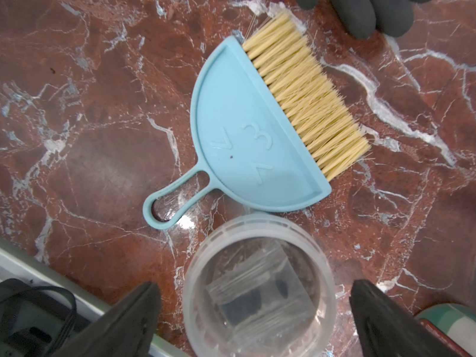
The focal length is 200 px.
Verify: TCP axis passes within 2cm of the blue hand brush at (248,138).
no

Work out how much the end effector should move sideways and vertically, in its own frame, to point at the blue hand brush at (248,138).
left 0.4cm, then up 4.8cm

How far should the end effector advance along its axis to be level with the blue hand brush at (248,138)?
7.4cm

